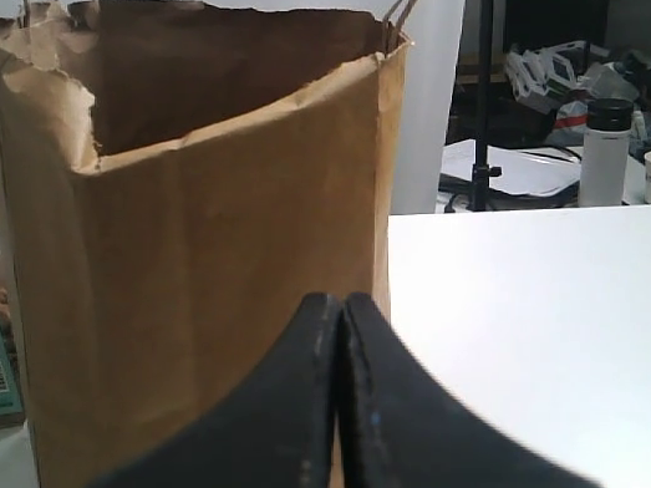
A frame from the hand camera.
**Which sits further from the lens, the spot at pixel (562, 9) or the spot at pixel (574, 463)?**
I'd go with the spot at pixel (562, 9).

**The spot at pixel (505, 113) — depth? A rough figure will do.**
342 centimetres or so.

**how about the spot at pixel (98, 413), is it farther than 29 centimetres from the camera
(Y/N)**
N

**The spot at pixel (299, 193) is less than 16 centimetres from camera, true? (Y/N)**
N

